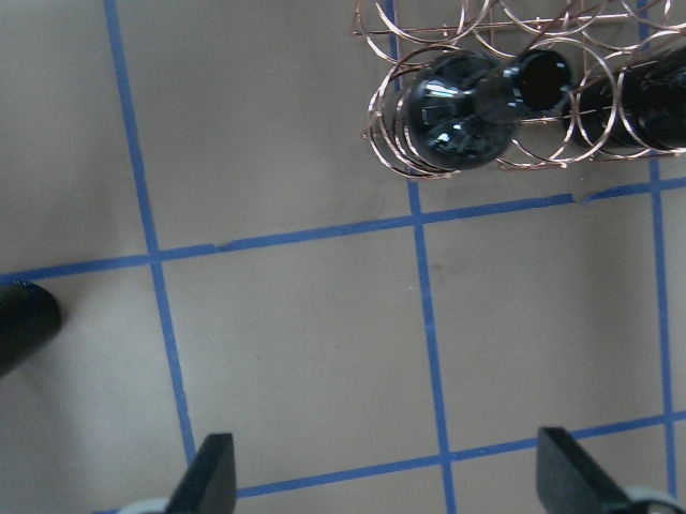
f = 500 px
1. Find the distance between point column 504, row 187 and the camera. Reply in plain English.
The z-distance from the camera to point column 504, row 187 is 468mm.
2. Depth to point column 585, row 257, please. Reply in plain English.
The depth of point column 585, row 257 is 483mm.
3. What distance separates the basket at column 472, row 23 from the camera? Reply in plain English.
Seen from the camera, the basket at column 472, row 23 lies at a depth of 443mm.
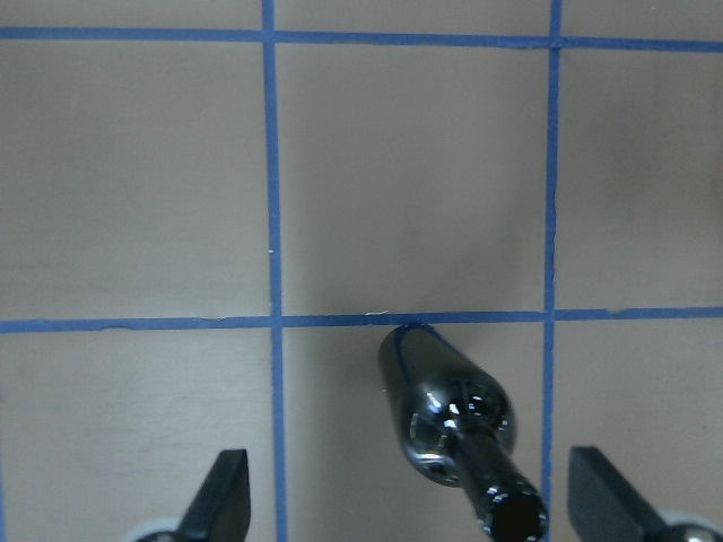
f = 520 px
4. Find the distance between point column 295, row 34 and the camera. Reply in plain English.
The z-distance from the camera to point column 295, row 34 is 435mm.
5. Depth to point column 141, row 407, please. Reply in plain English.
The depth of point column 141, row 407 is 448mm.
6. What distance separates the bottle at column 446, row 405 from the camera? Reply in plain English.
Seen from the camera, the bottle at column 446, row 405 lies at a depth of 291mm.
